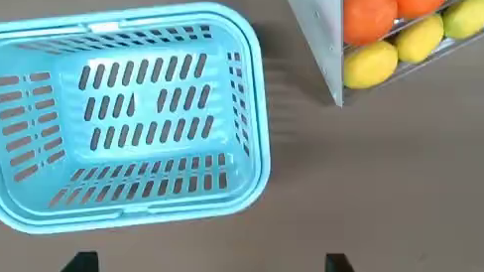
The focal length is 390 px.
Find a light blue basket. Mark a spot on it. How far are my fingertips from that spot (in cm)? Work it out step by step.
Where the fingertips would meet: at (214, 259), depth ≈ 15.6 cm
Light blue basket: at (117, 118), depth ≈ 59.0 cm
Ahead = object depth − fingertip depth = 59.0 − 15.6 = 43.4 cm
Right of the fingertips ≈ -17.2 cm
Down from the fingertips ≈ -7.5 cm
Straight-line distance = √(ahead² + right² + down²) = √(43.4² + (-17.2)² + (-7.5)²) = 47.3 cm
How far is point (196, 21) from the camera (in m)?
0.405
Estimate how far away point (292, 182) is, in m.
0.625
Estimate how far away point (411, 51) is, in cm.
54.5
